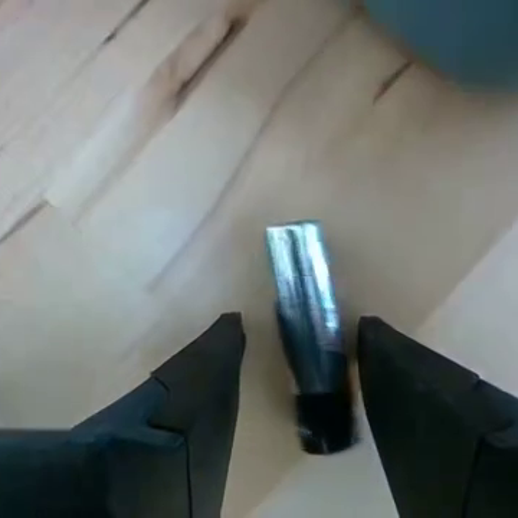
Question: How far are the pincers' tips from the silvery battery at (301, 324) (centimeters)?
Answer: 1.7 cm

